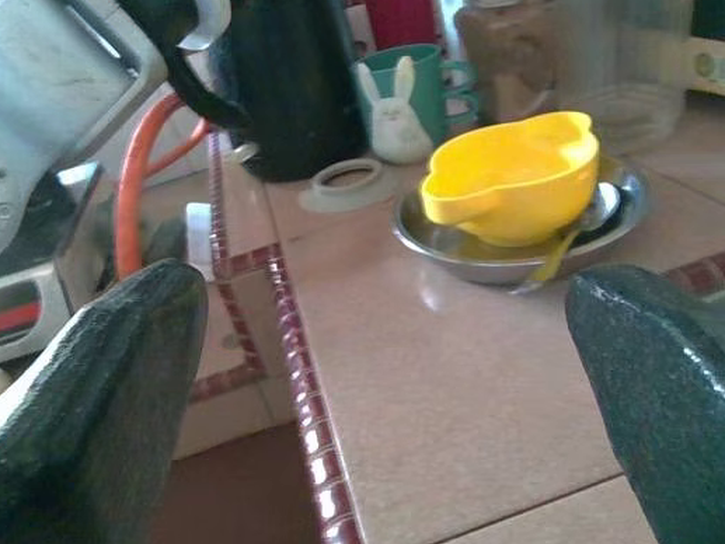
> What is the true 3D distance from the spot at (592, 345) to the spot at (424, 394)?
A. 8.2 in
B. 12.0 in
A. 8.2 in
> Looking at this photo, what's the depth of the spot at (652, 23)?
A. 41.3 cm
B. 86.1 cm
A. 41.3 cm
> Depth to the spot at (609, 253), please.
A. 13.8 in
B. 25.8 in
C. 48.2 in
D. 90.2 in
A. 13.8 in
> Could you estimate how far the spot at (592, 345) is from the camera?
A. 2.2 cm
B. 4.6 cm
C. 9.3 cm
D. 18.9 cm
C. 9.3 cm
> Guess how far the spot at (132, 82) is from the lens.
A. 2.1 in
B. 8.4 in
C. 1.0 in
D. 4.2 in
B. 8.4 in
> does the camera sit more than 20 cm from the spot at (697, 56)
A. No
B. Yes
B. Yes
